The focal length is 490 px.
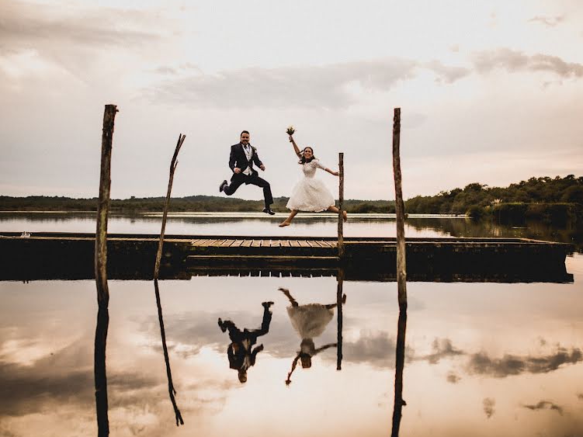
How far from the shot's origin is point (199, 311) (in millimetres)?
9176

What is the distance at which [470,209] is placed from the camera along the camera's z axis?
2482 inches

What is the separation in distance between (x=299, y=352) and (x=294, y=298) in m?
4.08

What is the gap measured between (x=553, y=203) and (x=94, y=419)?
54.1 metres

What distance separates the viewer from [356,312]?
925 cm

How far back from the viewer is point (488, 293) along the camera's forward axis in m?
11.7

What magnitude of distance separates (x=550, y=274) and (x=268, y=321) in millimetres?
10427

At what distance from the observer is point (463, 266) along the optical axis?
1518cm

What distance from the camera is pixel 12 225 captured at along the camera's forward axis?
36.1m

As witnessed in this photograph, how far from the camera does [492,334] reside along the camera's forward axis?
25.6 ft

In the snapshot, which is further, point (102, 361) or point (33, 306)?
point (33, 306)

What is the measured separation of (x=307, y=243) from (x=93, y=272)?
21.1 feet

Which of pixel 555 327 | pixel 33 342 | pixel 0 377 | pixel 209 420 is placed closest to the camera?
pixel 209 420

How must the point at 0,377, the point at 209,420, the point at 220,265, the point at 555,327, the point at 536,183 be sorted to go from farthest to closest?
the point at 536,183, the point at 220,265, the point at 555,327, the point at 0,377, the point at 209,420

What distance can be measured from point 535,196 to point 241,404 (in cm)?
6806

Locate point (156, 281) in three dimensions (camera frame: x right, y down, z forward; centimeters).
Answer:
(-344, 160, 1257)

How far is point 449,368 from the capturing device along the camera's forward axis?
601cm

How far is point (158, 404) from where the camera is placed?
4.77 metres

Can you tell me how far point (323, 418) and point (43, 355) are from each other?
3964 millimetres

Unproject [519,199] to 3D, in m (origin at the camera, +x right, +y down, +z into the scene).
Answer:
(28.36, -2.31, 61.80)

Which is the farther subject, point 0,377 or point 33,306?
point 33,306

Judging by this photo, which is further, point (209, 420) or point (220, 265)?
point (220, 265)

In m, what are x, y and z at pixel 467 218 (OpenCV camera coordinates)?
(22.73, 0.00, 64.10)
